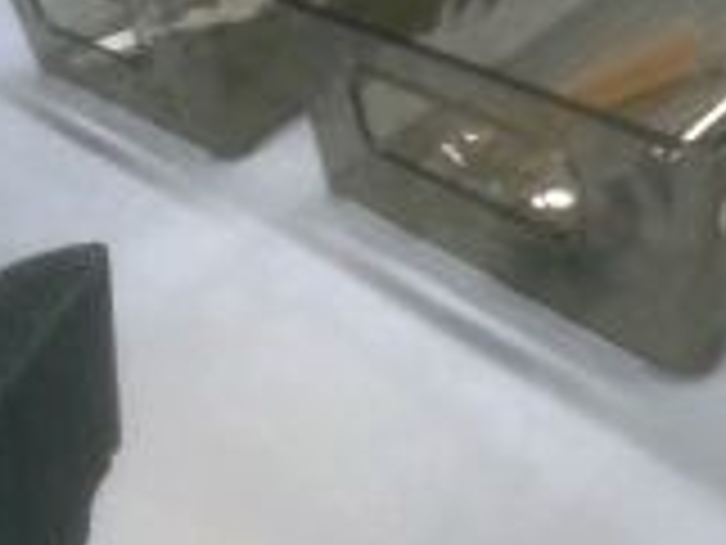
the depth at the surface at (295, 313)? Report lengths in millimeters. 302
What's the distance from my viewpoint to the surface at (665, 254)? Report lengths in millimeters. 233
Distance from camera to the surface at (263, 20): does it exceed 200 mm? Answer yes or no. yes
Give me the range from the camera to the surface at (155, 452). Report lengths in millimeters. 270
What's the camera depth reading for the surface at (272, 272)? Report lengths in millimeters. 318
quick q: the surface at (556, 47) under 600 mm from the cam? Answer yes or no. yes
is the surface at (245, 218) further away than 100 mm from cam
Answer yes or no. yes
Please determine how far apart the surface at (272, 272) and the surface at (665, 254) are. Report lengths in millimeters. 132
